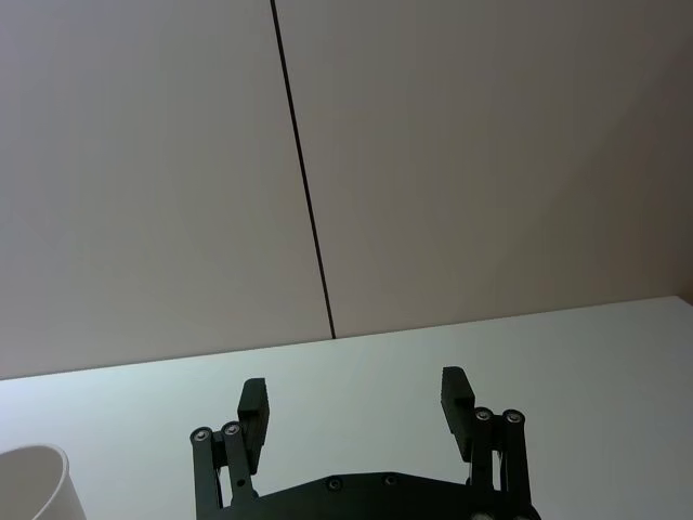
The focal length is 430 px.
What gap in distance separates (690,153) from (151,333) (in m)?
0.650

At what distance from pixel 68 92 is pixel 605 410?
60.3cm

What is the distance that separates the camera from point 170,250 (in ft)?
1.634

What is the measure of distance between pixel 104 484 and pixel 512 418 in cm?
40.2

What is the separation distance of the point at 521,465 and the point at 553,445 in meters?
0.276

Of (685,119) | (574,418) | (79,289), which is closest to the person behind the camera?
(574,418)

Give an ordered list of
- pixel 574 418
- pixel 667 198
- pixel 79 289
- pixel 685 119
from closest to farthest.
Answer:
1. pixel 574 418
2. pixel 685 119
3. pixel 667 198
4. pixel 79 289

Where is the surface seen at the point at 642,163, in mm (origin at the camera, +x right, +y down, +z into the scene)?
(314, -103, 444)

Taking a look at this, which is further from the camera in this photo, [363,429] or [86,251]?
[86,251]

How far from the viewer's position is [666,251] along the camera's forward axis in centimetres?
48.9

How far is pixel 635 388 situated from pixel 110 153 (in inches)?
22.86

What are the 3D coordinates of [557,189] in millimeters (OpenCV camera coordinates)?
(231, -77, 460)

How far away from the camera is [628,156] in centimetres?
44.2

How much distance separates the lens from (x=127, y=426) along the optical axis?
0.456 m

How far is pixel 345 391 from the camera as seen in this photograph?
1.509ft

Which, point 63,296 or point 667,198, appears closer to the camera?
point 667,198

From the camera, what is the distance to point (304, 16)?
39.5 centimetres

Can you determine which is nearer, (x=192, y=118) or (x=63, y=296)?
(x=192, y=118)

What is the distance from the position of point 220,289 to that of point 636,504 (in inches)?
17.53

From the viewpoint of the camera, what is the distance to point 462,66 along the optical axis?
0.410 metres

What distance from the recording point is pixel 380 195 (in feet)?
1.535

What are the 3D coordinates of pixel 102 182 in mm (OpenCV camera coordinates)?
(-264, -85, 463)

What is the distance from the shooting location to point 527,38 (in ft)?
1.303
